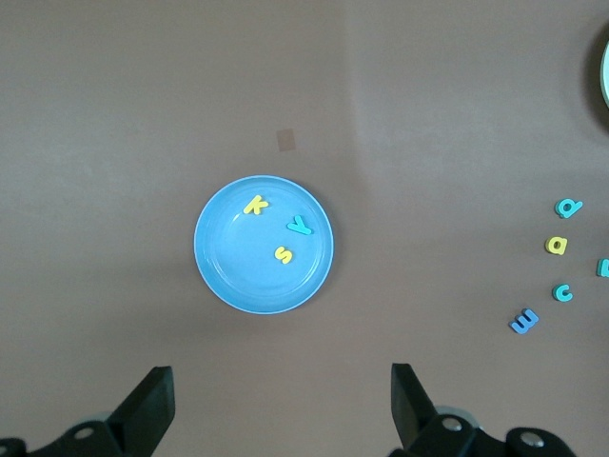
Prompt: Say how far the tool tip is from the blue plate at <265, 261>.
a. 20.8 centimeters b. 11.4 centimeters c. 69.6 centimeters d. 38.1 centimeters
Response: d

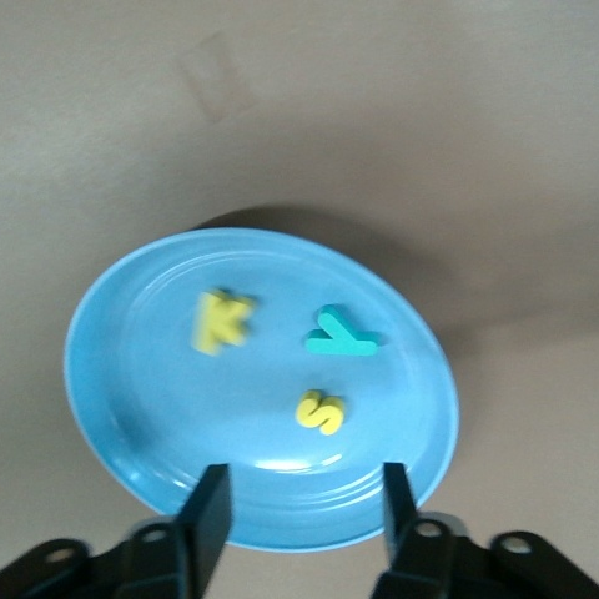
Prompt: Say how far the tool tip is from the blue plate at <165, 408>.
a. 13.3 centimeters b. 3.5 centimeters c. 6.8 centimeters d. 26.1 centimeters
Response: a

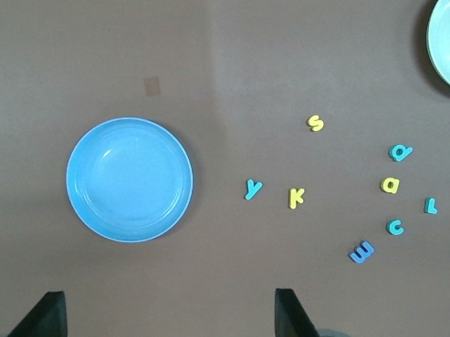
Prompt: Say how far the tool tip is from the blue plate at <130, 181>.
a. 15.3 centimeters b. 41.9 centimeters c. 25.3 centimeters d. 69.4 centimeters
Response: b

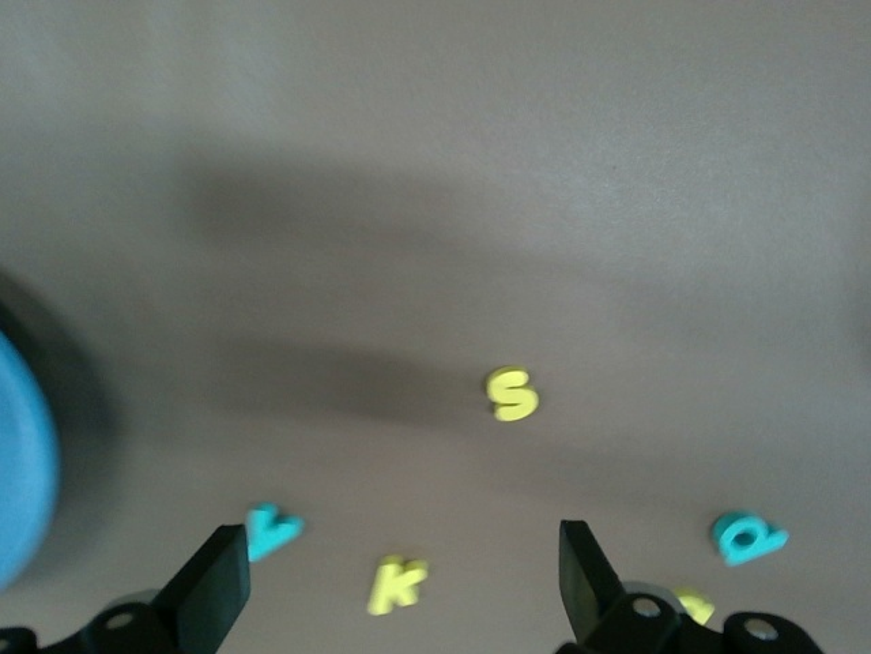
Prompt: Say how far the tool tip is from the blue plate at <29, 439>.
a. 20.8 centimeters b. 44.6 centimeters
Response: a

